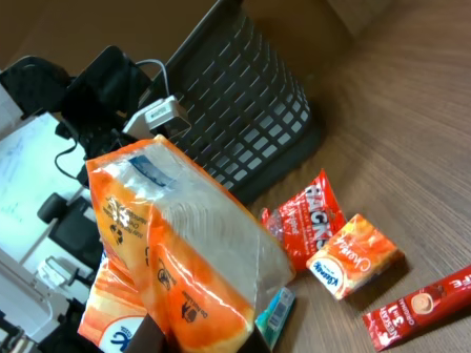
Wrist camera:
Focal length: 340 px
- need width of the orange packet seen at x=357, y=253
Use inches.
- Around 2.0 inches
- How far is it from the red sachet seen at x=393, y=322 over to the orange packet seen at x=357, y=253? Use inches.
- Around 2.6 inches
- Need to know how long the orange packet seen at x=357, y=253 is before moving on. Use inches.
- Around 2.8 inches
- Which is the more faraway one, the orange packet seen at x=357, y=253 or the red sachet seen at x=393, y=322?
- The orange packet
